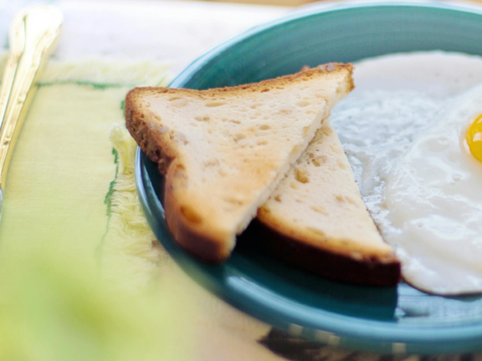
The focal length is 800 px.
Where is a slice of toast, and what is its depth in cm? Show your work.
Location: (228, 148)
Endpoints: (164, 202), (350, 64)
Span in pixels = √((350 − 164)² + (202 − 64)²) = 232 px
Real span ≈ 10.3 cm
Depth = focal length × real span ÷ span in pixels = 800 × 10.3 ÷ 232 = 35.5 cm
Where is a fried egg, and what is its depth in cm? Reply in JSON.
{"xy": [475, 166], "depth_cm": 38.0}
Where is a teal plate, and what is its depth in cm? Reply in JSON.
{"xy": [403, 301], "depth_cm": 30.6}
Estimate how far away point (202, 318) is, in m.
0.299
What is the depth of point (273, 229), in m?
0.318
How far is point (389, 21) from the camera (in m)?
0.448
